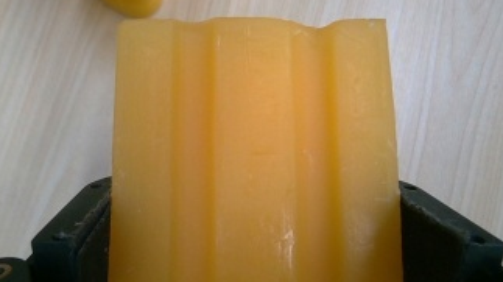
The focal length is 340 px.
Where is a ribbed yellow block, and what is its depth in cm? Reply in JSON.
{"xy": [256, 271], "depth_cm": 7.5}
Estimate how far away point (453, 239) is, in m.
0.066
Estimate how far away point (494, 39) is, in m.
0.182
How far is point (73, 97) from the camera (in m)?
0.181
